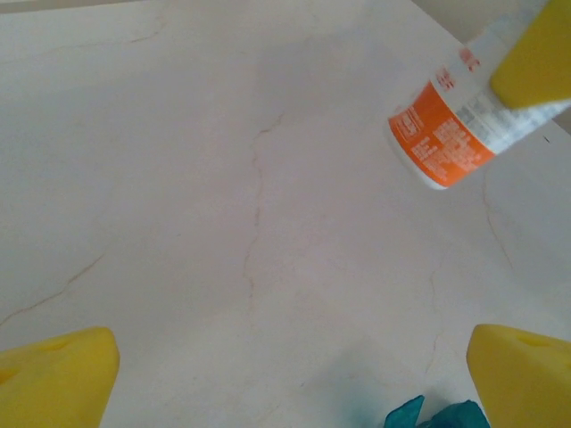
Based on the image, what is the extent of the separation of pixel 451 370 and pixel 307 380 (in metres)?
0.121

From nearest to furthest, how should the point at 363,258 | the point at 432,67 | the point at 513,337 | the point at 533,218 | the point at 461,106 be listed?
the point at 513,337, the point at 461,106, the point at 363,258, the point at 533,218, the point at 432,67

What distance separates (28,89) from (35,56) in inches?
1.72

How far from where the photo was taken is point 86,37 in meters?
0.349

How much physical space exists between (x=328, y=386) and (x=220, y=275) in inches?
4.28

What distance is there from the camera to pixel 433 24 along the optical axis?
1.955ft

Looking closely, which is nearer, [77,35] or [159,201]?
[159,201]

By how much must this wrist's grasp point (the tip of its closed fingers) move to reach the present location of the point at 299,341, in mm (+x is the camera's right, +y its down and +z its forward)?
(8, 57, 158)

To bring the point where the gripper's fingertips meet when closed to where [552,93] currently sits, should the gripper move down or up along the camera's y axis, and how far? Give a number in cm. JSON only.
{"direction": "up", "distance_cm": 7.3}

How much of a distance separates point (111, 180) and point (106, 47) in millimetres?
165

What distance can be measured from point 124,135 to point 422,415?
1.059ft

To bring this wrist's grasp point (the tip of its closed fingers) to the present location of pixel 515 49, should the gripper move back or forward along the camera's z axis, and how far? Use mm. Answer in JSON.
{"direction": "forward", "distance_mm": 18}

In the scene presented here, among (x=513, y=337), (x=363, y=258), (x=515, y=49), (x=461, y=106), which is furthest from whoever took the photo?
(x=363, y=258)

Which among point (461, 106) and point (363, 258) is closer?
point (461, 106)

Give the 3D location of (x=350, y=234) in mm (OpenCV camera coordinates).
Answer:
(57, 19, 314)

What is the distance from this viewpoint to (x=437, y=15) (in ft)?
2.122

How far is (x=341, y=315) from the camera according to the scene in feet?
0.890

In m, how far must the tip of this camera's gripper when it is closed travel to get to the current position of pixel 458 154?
0.104

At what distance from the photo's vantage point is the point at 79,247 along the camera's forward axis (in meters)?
0.243

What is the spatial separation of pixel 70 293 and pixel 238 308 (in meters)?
0.110

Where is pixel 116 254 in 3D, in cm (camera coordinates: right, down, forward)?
(-12.0, 2.9, 24.7)

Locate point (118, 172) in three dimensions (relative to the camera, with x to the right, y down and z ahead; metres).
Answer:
(-0.135, -0.033, 0.281)

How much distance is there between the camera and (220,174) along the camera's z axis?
30.8 centimetres

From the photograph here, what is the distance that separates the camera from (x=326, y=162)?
0.352 m

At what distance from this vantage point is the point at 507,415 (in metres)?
0.079

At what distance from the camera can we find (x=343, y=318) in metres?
0.270
